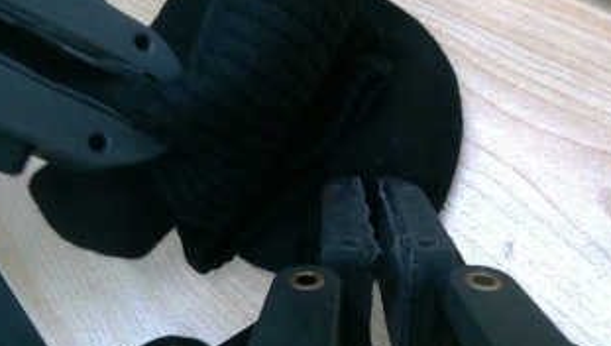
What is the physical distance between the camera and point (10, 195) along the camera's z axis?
161 millimetres

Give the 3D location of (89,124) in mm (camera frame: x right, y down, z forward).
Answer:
(-33, -7, 67)

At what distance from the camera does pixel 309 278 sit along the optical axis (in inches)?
2.41

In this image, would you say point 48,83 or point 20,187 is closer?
point 48,83

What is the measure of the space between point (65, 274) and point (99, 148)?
9.3 cm

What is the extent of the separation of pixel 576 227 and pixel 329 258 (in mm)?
71

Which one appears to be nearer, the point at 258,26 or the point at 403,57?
the point at 258,26

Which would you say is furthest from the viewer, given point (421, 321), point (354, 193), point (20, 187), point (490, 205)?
point (20, 187)

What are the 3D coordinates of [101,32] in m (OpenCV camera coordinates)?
(-0.032, -0.022, 0.070)

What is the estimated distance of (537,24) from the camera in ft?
0.40

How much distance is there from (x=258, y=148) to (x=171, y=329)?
2.87 inches

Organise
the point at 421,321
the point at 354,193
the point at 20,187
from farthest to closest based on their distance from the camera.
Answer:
the point at 20,187, the point at 354,193, the point at 421,321

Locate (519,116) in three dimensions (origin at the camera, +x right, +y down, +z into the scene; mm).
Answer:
(58, -15, 113)

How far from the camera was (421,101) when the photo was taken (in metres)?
0.11

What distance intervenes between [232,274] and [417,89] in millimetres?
72

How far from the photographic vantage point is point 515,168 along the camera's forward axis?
10.9 centimetres

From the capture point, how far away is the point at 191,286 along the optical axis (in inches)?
4.98

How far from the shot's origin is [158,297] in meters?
0.13

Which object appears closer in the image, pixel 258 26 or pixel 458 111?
pixel 258 26

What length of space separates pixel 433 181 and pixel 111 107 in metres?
0.07

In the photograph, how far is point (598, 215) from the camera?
0.10 metres

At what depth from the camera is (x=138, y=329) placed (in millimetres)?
127

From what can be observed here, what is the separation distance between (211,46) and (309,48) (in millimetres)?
17
